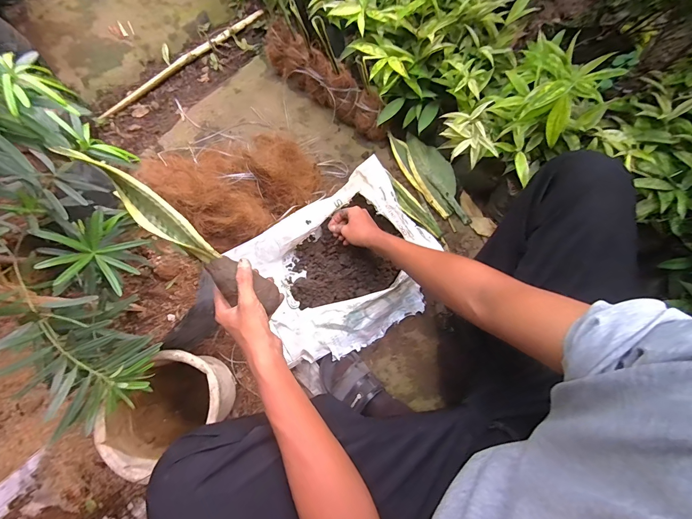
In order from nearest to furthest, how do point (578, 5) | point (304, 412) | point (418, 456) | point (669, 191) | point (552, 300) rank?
point (552, 300), point (304, 412), point (418, 456), point (669, 191), point (578, 5)

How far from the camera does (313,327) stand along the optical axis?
702 millimetres

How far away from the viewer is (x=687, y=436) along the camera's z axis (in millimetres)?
192

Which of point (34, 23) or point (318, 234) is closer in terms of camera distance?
point (318, 234)

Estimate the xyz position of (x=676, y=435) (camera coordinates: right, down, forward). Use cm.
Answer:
(19.6, 10.4, 19.7)

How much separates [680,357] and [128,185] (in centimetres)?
50.8

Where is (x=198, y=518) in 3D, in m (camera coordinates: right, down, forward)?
(-0.156, 0.275, 0.352)

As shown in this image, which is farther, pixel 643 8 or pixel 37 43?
pixel 37 43

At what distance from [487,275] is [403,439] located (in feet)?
0.886

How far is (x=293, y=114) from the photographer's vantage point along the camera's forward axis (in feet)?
2.916

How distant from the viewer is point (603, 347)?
0.852 feet

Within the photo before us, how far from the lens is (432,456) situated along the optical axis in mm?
477

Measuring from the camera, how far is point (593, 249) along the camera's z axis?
0.437 meters

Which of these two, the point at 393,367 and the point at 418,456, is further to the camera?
the point at 393,367

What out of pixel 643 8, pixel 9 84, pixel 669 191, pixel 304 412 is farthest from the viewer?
pixel 643 8

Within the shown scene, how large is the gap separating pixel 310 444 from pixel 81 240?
37.6 centimetres

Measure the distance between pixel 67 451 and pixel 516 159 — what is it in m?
1.112

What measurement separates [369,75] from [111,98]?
768 millimetres

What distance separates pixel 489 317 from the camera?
40.5cm

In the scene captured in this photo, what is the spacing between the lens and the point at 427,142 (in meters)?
0.840

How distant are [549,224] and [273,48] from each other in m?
0.792

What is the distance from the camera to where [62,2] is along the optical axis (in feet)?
3.224

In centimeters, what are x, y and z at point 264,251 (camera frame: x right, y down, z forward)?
(-18.5, -1.9, 75.0)
